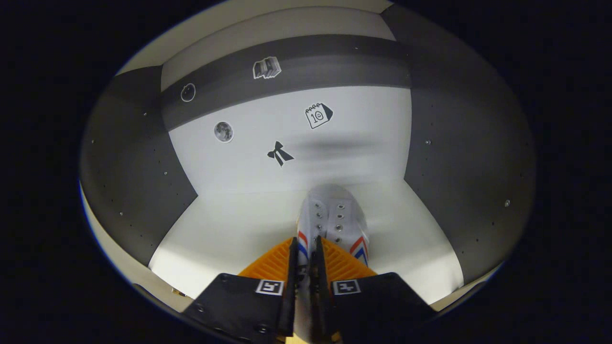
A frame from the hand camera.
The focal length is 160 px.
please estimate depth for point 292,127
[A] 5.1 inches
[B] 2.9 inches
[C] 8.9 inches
[C] 8.9 inches
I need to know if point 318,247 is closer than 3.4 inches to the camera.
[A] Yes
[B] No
[B] No
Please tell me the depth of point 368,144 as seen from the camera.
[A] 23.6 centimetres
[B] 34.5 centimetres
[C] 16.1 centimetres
[A] 23.6 centimetres
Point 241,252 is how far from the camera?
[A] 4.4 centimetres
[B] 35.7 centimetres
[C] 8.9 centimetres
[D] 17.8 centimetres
[D] 17.8 centimetres
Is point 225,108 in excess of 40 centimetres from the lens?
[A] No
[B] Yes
[A] No
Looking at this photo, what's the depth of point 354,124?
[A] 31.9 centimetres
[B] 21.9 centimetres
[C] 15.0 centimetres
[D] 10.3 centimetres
[B] 21.9 centimetres
